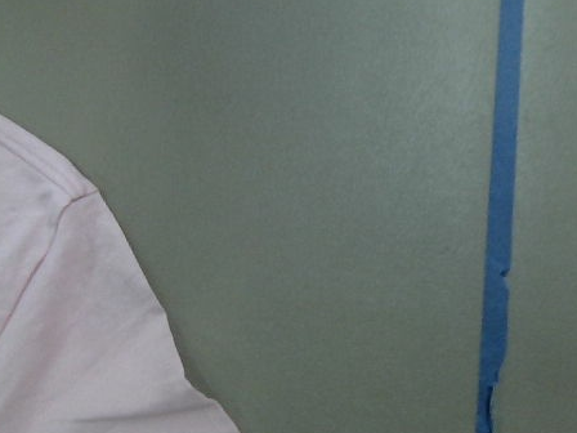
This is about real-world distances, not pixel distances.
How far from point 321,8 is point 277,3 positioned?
21 mm

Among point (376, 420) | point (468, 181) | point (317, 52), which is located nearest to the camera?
point (376, 420)

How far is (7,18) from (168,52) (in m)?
0.084

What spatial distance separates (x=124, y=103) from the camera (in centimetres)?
27.4

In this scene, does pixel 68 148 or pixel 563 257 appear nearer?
pixel 563 257

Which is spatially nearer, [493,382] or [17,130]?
[493,382]

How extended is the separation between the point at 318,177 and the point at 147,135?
0.262 feet

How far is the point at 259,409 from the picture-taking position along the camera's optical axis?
235 mm

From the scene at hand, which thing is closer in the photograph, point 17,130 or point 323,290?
point 323,290

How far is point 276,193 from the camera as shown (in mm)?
257

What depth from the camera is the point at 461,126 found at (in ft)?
0.852

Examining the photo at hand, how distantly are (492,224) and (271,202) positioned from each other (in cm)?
9.3

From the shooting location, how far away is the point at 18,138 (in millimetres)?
271

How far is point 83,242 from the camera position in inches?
10.12

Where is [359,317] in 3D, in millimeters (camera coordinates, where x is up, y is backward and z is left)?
(-41, -241, -29)

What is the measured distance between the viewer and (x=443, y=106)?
0.263 m

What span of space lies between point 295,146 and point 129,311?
101 mm

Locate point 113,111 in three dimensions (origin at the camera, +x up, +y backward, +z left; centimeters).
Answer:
(4.8, -27.3, 8.0)

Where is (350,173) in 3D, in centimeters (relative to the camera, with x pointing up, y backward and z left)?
(1.9, -25.8, -2.7)

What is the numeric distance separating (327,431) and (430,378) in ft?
0.149

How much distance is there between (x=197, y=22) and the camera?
282mm

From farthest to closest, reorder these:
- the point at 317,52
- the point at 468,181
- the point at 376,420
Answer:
the point at 317,52 → the point at 468,181 → the point at 376,420

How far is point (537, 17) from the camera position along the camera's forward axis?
27.0 centimetres
